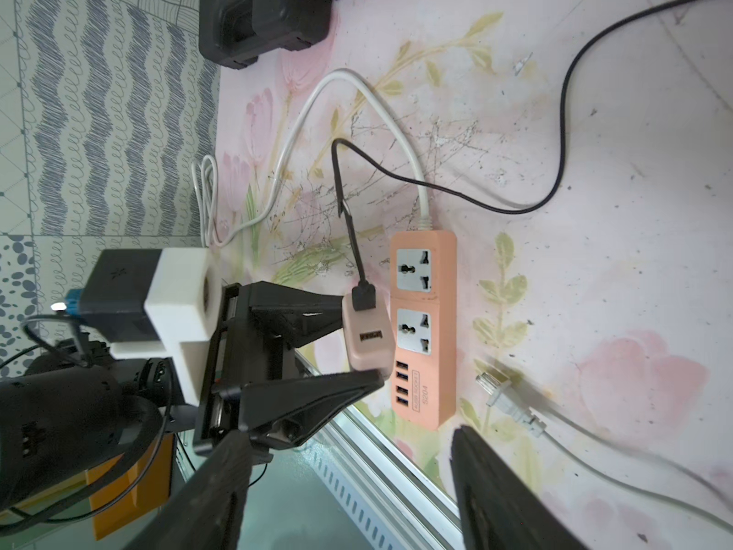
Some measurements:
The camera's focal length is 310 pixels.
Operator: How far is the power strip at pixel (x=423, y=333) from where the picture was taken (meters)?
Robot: It's about 0.266 m away.
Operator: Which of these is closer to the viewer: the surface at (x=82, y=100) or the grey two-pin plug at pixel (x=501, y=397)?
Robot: I'd say the grey two-pin plug at pixel (x=501, y=397).
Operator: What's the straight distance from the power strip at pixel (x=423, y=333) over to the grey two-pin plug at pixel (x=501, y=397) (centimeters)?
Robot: It's about 7.1 cm.
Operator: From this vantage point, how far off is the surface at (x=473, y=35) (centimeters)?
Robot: The depth is 24.8 cm.
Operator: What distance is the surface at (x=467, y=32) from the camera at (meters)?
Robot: I'd estimate 0.251 m.
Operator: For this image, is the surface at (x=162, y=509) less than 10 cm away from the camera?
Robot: yes
